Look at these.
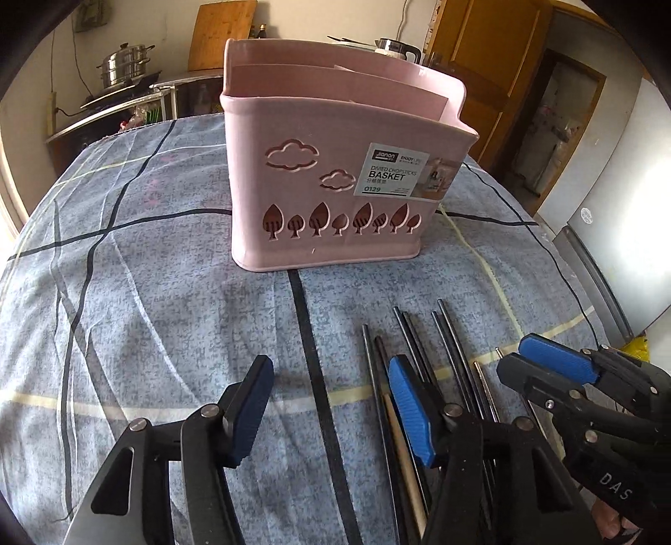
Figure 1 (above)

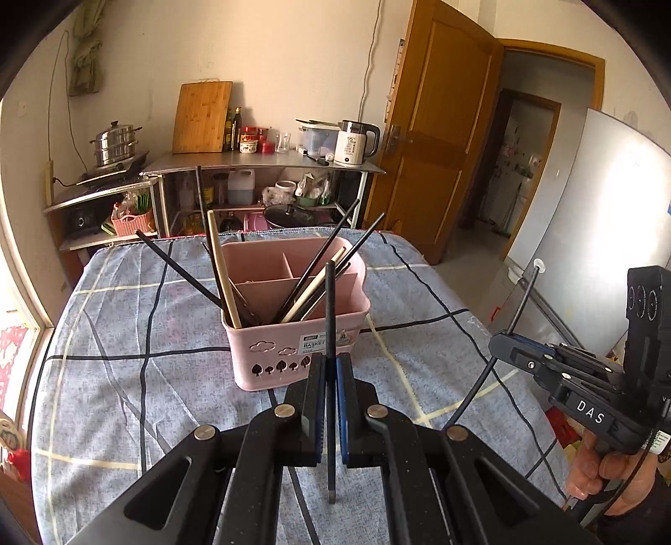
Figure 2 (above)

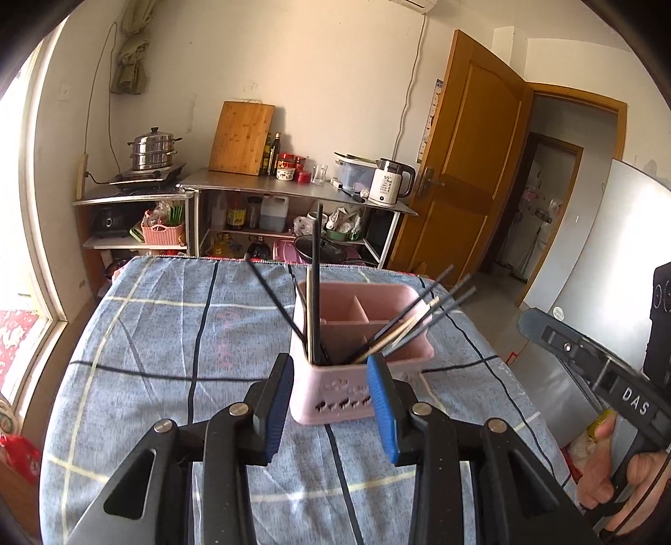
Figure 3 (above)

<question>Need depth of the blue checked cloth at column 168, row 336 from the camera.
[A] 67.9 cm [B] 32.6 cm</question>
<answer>B</answer>
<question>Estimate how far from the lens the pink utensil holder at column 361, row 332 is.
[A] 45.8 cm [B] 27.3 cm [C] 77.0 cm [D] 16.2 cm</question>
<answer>B</answer>
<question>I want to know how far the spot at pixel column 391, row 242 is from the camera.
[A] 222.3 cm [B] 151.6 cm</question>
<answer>B</answer>
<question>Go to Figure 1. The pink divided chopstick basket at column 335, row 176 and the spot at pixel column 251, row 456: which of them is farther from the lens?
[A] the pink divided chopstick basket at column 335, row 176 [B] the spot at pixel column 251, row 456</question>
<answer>A</answer>
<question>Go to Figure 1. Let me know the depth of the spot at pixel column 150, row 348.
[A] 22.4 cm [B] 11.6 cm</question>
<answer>B</answer>
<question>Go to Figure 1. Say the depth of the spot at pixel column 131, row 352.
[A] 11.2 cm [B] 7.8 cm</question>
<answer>A</answer>
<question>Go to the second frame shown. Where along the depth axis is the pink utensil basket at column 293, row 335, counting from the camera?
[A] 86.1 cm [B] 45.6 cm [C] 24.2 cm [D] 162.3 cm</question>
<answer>C</answer>
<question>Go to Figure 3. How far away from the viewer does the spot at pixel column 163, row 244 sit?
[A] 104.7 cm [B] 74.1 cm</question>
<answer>A</answer>
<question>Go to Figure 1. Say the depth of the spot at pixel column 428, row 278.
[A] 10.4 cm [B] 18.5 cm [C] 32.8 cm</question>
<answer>B</answer>
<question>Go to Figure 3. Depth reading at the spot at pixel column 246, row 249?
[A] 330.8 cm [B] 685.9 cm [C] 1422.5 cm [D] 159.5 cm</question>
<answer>D</answer>
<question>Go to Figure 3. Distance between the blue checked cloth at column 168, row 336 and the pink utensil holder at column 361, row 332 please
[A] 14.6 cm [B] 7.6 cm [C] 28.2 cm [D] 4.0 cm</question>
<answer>C</answer>
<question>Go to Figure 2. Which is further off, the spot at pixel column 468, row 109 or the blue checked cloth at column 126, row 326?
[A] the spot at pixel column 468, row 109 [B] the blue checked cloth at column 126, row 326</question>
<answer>A</answer>
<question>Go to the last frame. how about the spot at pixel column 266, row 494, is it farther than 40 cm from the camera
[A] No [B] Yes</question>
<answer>A</answer>
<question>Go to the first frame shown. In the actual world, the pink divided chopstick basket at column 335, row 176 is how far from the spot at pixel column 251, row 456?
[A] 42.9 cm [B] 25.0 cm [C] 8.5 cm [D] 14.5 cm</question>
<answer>D</answer>
